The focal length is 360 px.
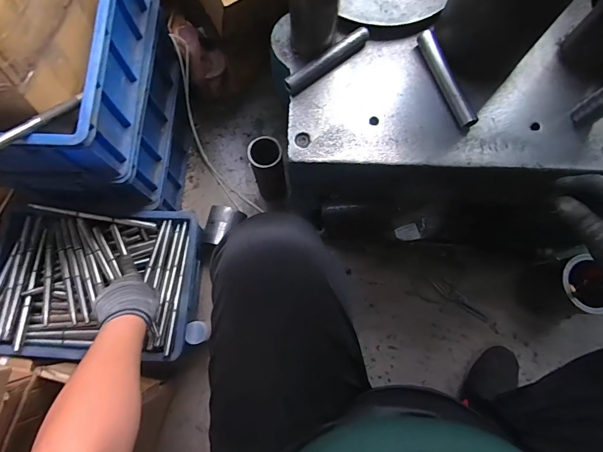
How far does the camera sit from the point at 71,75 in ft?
1.885

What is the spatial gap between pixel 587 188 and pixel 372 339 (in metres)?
0.585

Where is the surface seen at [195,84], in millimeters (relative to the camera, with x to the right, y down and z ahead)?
(-254, -341, 879)

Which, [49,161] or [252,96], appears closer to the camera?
[49,161]

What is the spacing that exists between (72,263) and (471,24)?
0.811 metres

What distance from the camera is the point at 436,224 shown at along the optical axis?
2.738 feet

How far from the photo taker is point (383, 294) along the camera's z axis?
88.4 cm

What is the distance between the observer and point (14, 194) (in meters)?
0.783

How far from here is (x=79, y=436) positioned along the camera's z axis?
0.365 m

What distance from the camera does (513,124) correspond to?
0.496 meters

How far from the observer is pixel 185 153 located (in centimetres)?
97.0

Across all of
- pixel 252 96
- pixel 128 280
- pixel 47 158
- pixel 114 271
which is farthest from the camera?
pixel 252 96

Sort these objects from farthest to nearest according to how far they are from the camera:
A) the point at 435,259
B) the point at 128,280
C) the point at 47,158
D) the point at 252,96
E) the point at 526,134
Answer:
1. the point at 252,96
2. the point at 435,259
3. the point at 128,280
4. the point at 47,158
5. the point at 526,134

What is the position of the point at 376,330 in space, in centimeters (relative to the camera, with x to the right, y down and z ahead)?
(18.2, 25.4, 87.0)

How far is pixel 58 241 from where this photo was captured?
2.570 ft

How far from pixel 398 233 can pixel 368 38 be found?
445 mm

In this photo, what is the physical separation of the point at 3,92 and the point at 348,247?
691 millimetres

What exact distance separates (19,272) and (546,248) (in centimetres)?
117.9

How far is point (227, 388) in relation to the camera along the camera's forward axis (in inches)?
17.07

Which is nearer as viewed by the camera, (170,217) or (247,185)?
(170,217)

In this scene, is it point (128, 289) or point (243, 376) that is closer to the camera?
point (243, 376)

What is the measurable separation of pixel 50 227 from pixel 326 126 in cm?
66.8

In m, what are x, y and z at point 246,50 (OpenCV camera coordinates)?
(-0.141, -0.449, 0.932)
